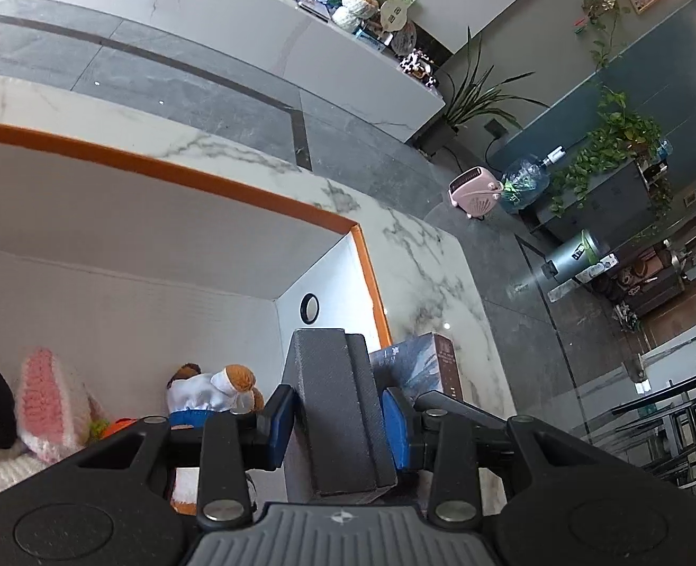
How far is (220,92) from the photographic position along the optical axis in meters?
1.166

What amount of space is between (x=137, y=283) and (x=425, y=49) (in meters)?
1.907

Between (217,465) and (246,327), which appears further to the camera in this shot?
(246,327)

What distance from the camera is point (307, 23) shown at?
1.277m

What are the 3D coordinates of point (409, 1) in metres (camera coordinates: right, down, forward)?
(0.281, -1.261, 1.423)

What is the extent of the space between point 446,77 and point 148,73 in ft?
4.728

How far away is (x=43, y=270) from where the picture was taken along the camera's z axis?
0.701 ft

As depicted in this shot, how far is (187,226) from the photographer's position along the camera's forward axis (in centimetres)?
23.1

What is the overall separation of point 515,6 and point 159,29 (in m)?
1.619

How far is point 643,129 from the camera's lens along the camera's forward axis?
1.932m

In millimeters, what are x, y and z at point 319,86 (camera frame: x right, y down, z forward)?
(-116, -841, 1538)

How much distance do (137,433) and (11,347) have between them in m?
0.186

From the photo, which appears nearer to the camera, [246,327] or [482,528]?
[482,528]

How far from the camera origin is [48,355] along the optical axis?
15.6 cm

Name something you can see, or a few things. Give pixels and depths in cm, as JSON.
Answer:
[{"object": "dark grey box", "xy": [334, 413], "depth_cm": 13.6}, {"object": "orange box", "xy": [190, 179], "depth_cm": 19.9}, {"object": "small bear", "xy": [213, 385], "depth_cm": 21.1}]

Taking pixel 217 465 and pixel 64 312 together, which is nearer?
pixel 217 465

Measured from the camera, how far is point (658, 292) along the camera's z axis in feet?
12.527

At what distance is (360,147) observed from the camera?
1.556 meters
